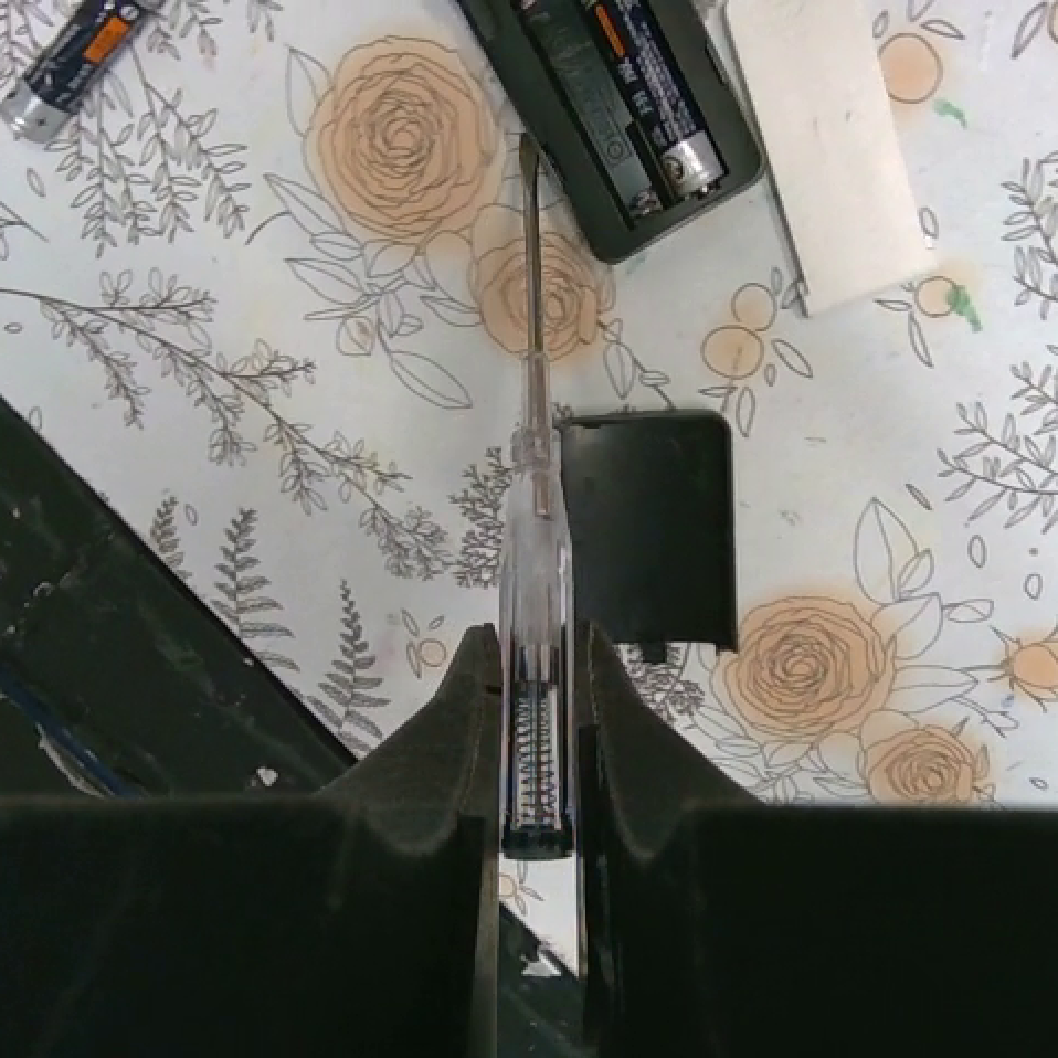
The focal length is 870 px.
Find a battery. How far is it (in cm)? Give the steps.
Pixel: (654, 89)
Edge pixels: (627, 105), (683, 78)
Size in pixels = √((683 - 627)² + (105 - 78)²) = 62 px
True size ≈ 1.1 cm
Distance = focal length · true size / size in pixels = 870 · 1.1 / 62 = 15.4 cm
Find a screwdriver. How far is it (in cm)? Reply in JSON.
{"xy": [537, 579], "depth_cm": 13.9}
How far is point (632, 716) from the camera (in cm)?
10.3
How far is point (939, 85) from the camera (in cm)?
16.2
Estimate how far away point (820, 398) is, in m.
0.18
